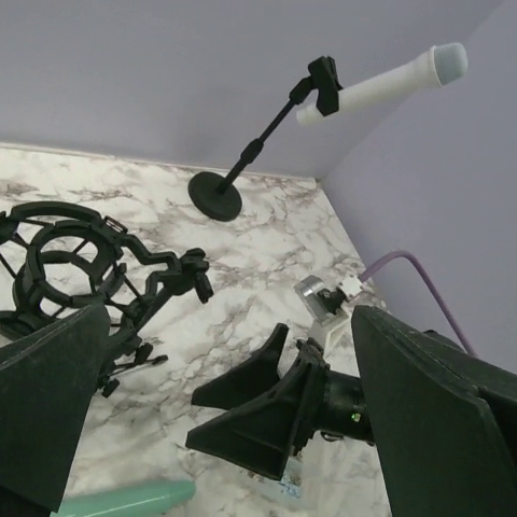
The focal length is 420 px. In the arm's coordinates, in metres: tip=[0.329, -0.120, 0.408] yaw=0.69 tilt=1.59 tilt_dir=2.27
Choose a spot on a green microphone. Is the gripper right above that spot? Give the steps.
Green microphone: pixel (155, 498)
Going straight down, the gripper lands at: (25, 510)
Gap right in the image ≈ 0.118 m
Gap up in the image ≈ 0.019 m
Image right, in the arm's axes = (cos(yaw), sin(yaw)) = (cos(0.69), sin(0.69)) = (0.771, 0.637)
Image up, in the arm's axes = (-sin(yaw), cos(yaw)) = (-0.637, 0.771)
Move = gap right · image right + gap up · image up = 0.118 · (0.771, 0.637) + 0.019 · (-0.637, 0.771) = (0.079, 0.090) m
New position = tip + move = (0.329, -0.120) + (0.079, 0.090) = (0.408, -0.030) m
Length of the move = √(0.079² + 0.090²) = 0.120 m
Lined up (within 0.02 m)? 0.120 ≥ 0.02, so no
